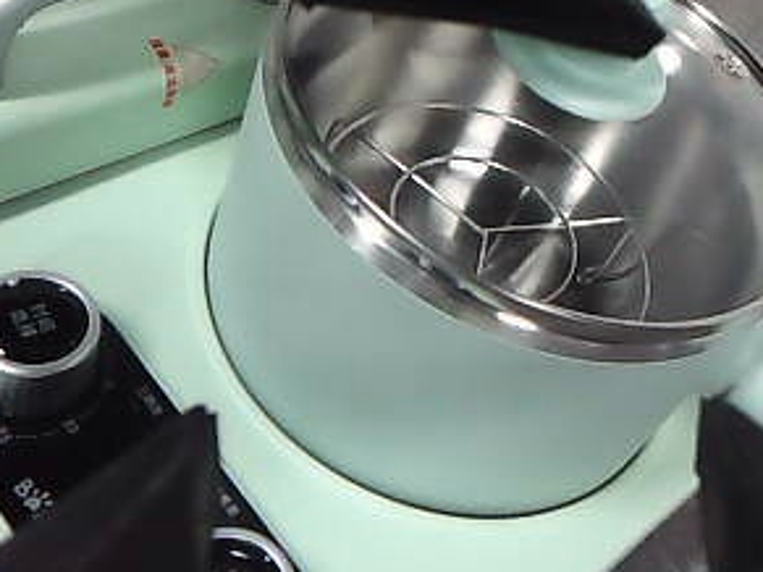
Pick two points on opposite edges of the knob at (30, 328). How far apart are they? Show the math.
Actual size ≈ 3.6 cm
Edges: (30, 274), (30, 418)
Size in the image = 418 − 274 = 144 px
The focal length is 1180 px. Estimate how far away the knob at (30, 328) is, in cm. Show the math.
Distance = focal length × actual size / size in the image = 1180 × 3.6 / 144 = 29.5 cm
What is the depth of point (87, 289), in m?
0.332
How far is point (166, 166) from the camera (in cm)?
37.1
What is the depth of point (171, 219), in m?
0.359
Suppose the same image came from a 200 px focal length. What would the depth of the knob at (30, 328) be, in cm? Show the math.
Distance = focal length × actual size / size in the image = 200 × 3.6 / 144 = 5.0 cm
